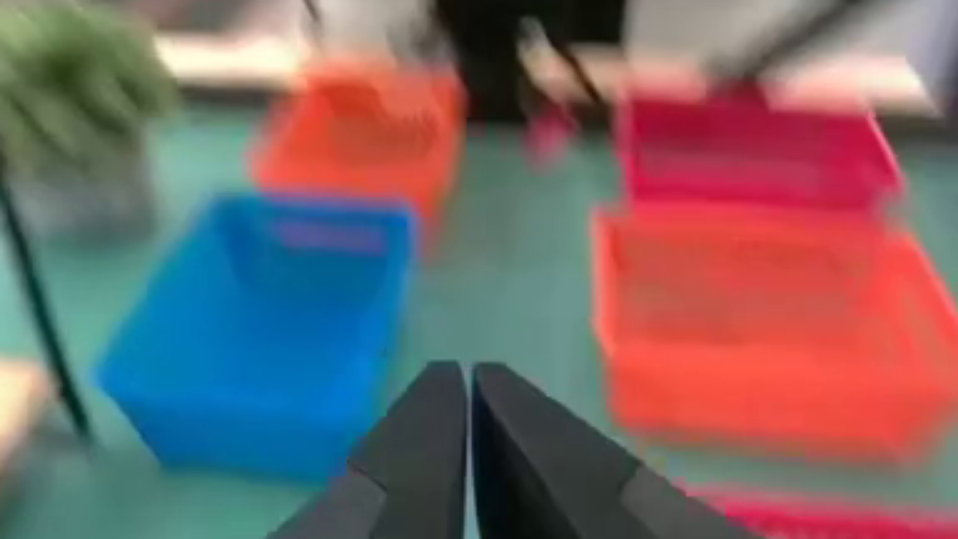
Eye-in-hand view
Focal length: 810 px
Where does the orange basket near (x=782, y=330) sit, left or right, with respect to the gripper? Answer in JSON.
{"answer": "right"}
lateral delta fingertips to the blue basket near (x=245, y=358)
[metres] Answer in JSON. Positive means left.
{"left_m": 0.087}
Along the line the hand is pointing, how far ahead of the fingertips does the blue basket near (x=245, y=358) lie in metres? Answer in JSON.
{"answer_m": 0.274}
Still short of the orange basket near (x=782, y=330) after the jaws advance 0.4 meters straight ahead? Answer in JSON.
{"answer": false}
